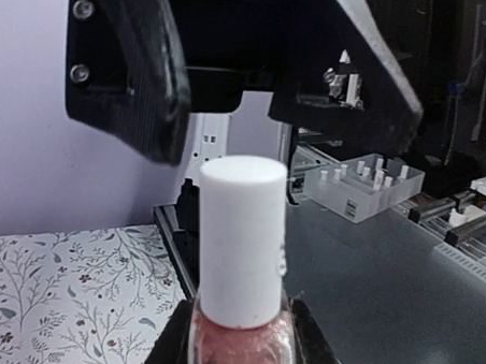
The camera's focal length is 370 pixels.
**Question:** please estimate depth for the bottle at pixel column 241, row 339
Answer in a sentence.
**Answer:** I'd estimate 6 centimetres.

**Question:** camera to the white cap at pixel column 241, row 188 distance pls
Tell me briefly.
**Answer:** 6 centimetres, roughly.

